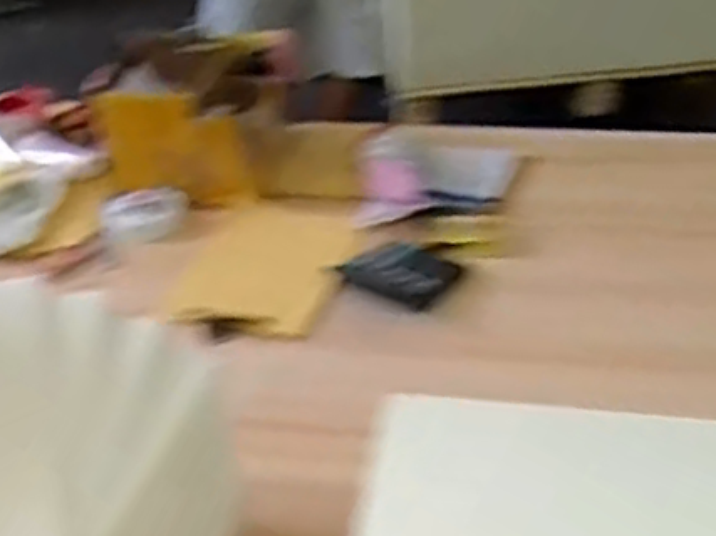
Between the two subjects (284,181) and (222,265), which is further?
(284,181)

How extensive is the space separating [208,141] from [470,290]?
0.478 meters

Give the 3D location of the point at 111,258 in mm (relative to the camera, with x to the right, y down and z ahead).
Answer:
(-315, -13, 1241)

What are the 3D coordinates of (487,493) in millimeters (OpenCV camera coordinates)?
(72, 126, 549)

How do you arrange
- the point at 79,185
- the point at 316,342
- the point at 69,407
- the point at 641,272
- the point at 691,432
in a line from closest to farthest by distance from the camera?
the point at 691,432 → the point at 69,407 → the point at 316,342 → the point at 641,272 → the point at 79,185

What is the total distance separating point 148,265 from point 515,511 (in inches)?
30.54

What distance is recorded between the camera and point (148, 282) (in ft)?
3.897

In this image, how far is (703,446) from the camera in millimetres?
553

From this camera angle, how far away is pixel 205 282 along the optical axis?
118.5 centimetres

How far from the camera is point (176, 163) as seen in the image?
140.4 centimetres

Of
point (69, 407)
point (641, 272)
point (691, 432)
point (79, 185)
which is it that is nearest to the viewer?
point (691, 432)

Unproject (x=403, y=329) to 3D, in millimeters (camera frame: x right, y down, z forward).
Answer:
(50, 68, 1095)

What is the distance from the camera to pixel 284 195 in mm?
1375

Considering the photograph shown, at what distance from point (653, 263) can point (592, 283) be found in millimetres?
89

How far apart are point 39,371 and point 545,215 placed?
81.6 centimetres

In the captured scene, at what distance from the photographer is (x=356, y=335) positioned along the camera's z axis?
1086mm

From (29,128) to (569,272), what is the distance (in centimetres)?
87.2

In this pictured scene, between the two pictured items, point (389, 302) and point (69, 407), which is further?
point (389, 302)

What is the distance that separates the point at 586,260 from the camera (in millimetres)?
1219

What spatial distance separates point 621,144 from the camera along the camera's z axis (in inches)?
58.83

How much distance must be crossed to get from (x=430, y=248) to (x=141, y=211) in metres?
0.392

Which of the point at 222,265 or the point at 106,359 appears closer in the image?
the point at 106,359

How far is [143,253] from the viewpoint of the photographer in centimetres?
125.9
